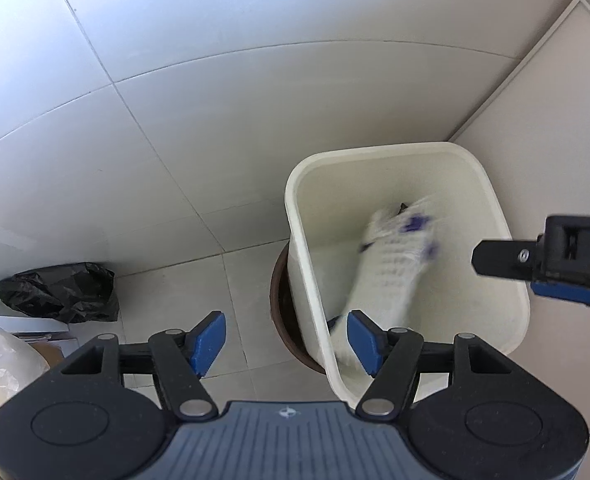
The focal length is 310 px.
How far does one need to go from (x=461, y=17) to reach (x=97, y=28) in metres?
0.210

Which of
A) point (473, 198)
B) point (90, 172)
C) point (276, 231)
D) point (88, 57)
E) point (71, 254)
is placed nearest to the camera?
point (88, 57)

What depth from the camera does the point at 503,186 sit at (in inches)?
9.89

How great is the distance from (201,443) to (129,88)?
182mm

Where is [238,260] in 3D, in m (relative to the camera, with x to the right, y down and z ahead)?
(-0.108, 0.040, 0.593)

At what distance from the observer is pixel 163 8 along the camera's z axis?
107 mm

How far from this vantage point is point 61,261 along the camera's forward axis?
0.380m

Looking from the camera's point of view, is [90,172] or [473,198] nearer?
[90,172]

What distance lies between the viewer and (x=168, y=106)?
0.588 feet

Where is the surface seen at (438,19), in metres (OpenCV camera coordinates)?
(0.092, -0.139, 0.145)

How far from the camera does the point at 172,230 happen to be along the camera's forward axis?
0.394m

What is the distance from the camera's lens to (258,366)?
55.8cm

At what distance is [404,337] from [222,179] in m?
0.256

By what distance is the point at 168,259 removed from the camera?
0.529m

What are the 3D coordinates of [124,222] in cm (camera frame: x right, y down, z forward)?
(-20.1, -2.1, 32.9)

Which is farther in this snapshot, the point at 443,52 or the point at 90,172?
the point at 90,172

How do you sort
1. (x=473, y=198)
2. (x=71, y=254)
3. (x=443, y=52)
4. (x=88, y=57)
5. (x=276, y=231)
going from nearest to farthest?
(x=88, y=57) → (x=443, y=52) → (x=473, y=198) → (x=71, y=254) → (x=276, y=231)

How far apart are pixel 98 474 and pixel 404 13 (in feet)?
0.751

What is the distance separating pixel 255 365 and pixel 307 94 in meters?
0.497

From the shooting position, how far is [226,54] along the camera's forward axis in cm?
15.2

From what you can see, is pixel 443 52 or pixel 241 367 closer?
pixel 443 52

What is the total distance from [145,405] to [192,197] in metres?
0.286

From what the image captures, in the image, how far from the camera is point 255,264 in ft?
1.950
